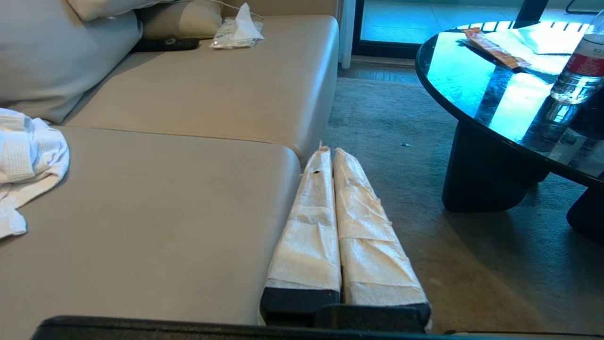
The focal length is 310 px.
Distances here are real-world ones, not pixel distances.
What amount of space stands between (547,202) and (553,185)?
0.106 metres

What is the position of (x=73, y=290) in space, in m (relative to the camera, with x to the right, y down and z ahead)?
(-0.252, 0.127, 0.337)

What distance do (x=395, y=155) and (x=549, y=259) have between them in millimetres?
585

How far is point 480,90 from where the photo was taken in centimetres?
69.2

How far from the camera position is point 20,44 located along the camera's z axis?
23.06 inches

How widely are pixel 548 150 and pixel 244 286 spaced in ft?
1.795

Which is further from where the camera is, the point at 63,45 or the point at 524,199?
the point at 524,199

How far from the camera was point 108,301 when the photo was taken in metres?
0.328

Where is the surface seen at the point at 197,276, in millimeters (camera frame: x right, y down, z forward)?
(-120, 115, 353)

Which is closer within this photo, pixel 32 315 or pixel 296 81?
pixel 32 315

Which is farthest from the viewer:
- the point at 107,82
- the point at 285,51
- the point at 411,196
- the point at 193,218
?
the point at 411,196

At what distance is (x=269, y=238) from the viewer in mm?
403

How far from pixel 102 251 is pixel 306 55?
68.9 cm

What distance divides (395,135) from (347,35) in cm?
70.7

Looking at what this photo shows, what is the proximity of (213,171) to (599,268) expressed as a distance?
1062 mm

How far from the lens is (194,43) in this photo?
0.897 m

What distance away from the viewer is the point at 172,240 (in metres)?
0.388

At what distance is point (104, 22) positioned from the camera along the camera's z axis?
752mm

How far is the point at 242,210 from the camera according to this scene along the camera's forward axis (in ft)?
1.412

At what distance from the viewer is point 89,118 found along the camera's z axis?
2.125 feet

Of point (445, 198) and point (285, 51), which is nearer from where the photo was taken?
point (285, 51)

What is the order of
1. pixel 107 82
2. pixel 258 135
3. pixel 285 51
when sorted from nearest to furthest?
pixel 258 135 → pixel 107 82 → pixel 285 51

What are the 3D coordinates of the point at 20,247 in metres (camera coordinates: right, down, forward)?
(-0.349, 0.088, 0.380)
